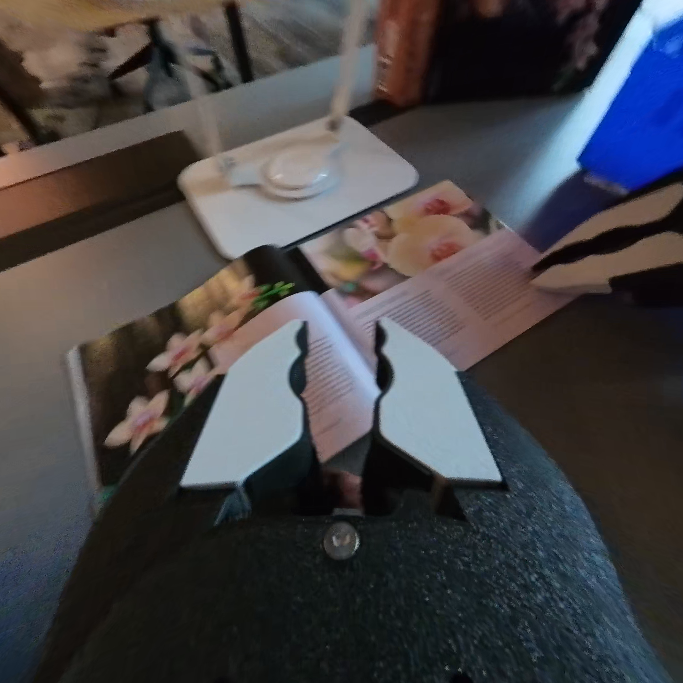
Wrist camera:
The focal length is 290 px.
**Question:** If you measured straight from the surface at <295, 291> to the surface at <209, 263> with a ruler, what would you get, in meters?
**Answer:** 0.093 meters.

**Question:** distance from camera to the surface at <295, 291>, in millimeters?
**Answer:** 237 millimeters.

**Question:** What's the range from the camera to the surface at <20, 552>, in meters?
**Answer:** 0.166 meters.

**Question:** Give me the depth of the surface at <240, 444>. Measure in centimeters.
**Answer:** 7.1 centimeters.

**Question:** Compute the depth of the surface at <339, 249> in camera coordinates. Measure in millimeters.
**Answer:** 269 millimeters.

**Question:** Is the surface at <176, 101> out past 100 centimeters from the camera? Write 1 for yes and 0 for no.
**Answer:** 1

